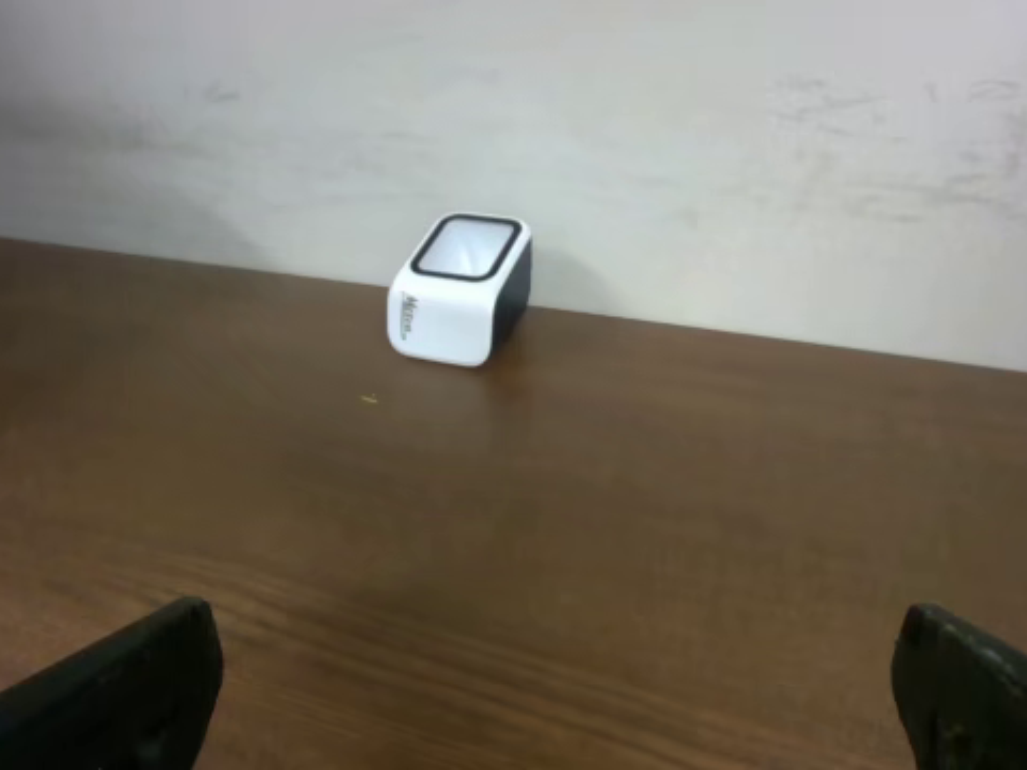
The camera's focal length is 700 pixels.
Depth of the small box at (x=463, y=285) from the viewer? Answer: 534 millimetres.
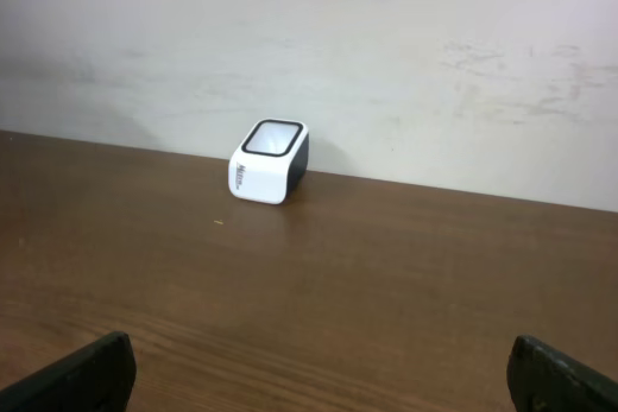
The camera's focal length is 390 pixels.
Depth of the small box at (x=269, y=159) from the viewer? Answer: 534 millimetres.
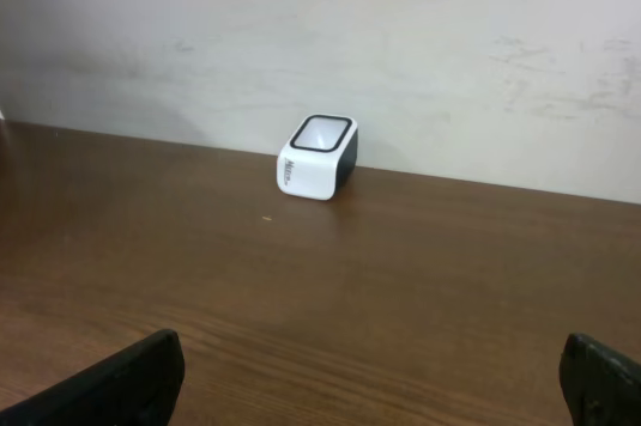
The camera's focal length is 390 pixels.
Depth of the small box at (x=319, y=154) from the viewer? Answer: 534 millimetres.
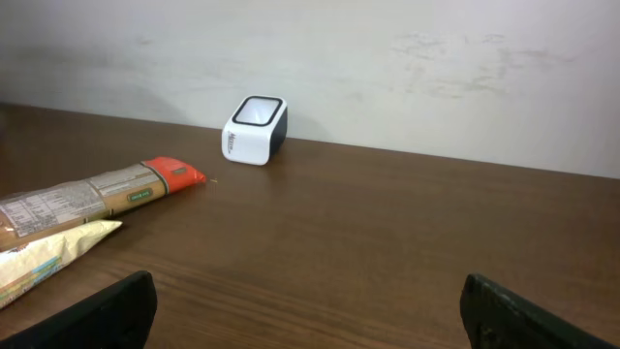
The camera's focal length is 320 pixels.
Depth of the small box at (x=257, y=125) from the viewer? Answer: 536 millimetres.
